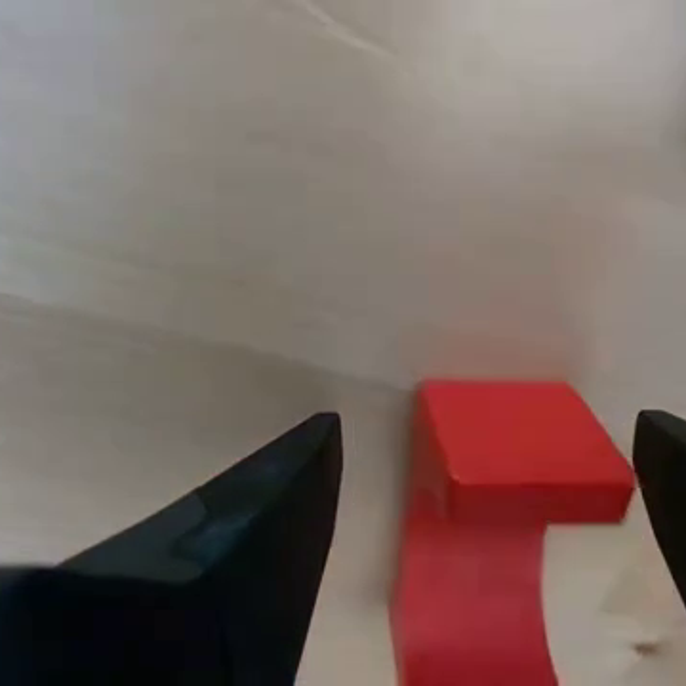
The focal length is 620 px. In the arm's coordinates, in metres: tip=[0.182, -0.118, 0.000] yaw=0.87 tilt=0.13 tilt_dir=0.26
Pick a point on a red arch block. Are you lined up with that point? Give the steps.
Red arch block: at (507, 475)
Going straight down, the gripper lands at: (488, 448)
Gap right in the image ≈ 0.000 m
Gap up in the image ≈ 0.005 m (measured parallel to the ground, though from here the point appears below the landing spot)
Image right, in the arm's axes = (cos(yaw), sin(yaw)) = (cos(0.87), sin(0.87)) = (0.645, 0.764)
Image up, in the arm's axes = (-sin(yaw), cos(yaw)) = (-0.764, 0.645)
Move = gap right · image right + gap up · image up = 0.000 · (0.645, 0.764) + 0.005 · (-0.764, 0.645) = (-0.004, 0.003) m
New position = tip + move = (0.182, -0.118) + (-0.004, 0.003) = (0.178, -0.115) m
Length of the move = √((-0.004)² + 0.003²) = 0.005 m
Lined up (within 0.02 m)? 0.005 < 0.02, so yes
